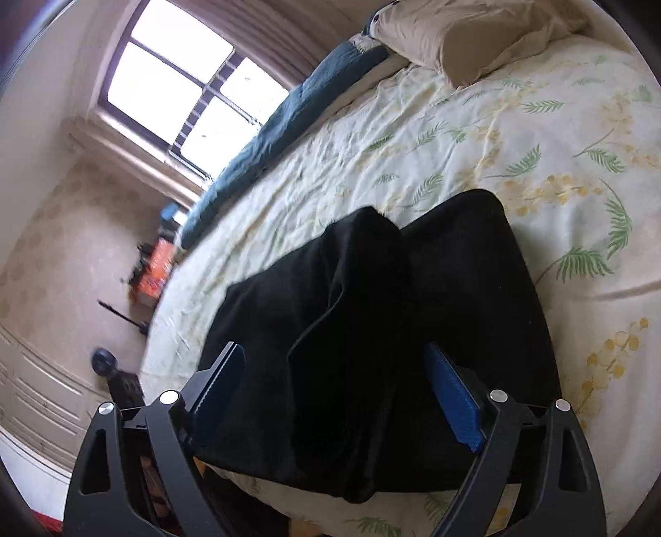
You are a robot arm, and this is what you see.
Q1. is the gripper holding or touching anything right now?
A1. It doesn't appear to be gripping anything; the jaws are open over a black cloth.

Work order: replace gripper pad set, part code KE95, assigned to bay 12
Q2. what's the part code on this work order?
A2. KE95

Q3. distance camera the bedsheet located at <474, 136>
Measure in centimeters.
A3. 21.1 centimetres from the camera.

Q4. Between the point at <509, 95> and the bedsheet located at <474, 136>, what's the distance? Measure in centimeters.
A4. My estimate is 10.0 centimetres.

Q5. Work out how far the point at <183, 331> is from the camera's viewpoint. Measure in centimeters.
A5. The camera is 61.5 centimetres from the point at <183, 331>.

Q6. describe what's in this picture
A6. A wrist-camera view of open gripper jaws with blue pads over a black folded cloth on a bed with a leaf-patterned cover, with a pillow and a bright window behind.

